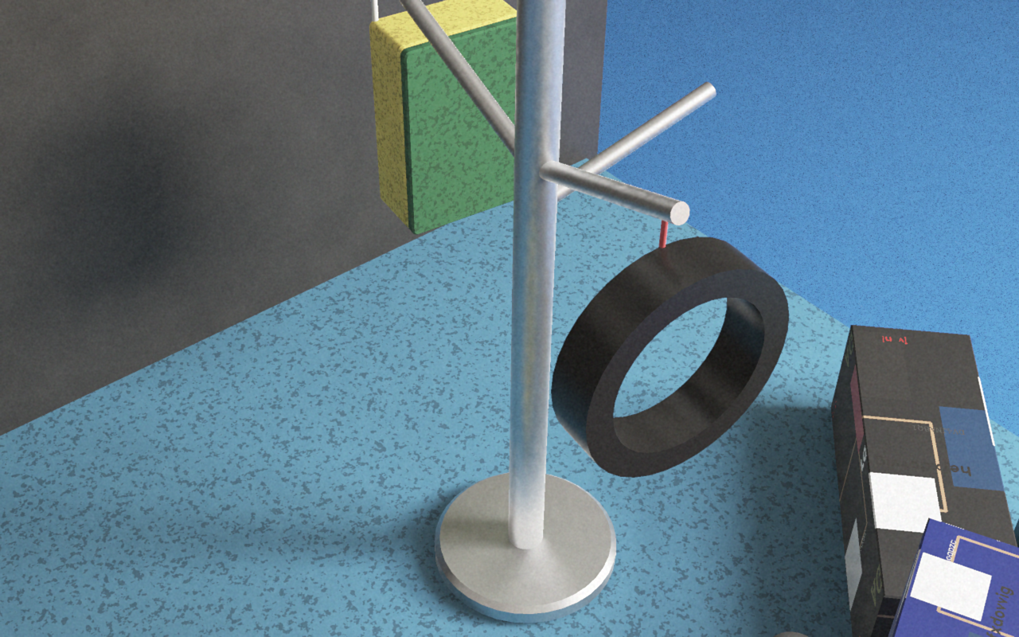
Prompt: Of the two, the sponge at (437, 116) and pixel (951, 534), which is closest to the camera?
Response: pixel (951, 534)

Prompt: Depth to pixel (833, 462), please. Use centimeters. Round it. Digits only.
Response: 79

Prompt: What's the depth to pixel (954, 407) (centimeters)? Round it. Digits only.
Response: 72

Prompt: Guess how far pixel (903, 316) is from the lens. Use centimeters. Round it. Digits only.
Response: 186

